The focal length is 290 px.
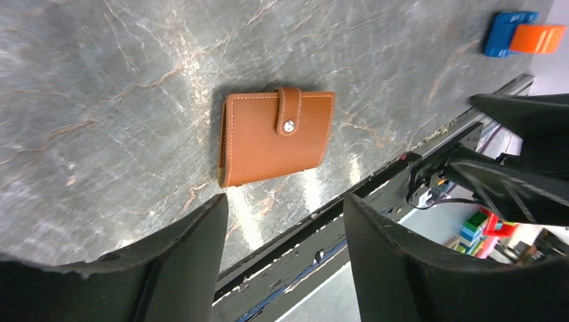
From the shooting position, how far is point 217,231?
0.116 metres

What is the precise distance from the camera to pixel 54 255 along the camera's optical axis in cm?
19.2

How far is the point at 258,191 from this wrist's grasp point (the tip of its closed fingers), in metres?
0.132

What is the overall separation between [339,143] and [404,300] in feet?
0.846

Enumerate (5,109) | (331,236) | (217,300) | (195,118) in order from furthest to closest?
(331,236) → (217,300) → (195,118) → (5,109)

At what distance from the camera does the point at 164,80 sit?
0.610ft

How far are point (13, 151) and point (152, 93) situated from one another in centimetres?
7.8

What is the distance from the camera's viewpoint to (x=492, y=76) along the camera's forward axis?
1.579 ft

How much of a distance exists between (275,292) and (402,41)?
33.2 centimetres

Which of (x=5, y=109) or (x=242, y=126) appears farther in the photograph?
(x=242, y=126)

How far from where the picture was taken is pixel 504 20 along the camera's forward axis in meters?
0.380

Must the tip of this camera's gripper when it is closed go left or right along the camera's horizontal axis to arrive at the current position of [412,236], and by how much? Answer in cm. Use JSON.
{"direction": "right", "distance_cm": 4.0}

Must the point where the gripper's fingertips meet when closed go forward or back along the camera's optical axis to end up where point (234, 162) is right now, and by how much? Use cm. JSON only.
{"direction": "forward", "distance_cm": 7.6}

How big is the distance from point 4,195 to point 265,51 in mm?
184

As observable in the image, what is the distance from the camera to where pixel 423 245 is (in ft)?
0.264

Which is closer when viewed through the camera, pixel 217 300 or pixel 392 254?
pixel 392 254

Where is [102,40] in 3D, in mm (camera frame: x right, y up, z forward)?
(-102, 67, 158)

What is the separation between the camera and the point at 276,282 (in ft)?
1.197

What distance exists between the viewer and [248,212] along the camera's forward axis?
282 millimetres

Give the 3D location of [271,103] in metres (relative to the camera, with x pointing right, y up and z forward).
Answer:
(-0.014, 0.045, 0.224)

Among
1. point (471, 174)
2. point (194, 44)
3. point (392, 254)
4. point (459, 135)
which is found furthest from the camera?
point (459, 135)

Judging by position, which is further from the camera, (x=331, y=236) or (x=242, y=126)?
(x=331, y=236)

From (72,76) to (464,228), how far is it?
89.0 centimetres

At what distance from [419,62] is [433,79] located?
51mm

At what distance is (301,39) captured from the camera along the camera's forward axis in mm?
232

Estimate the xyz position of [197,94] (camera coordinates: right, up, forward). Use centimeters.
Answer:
(-6.4, 4.8, 20.2)

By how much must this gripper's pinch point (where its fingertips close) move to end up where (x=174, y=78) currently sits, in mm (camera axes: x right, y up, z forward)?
(-73, 73, 39)
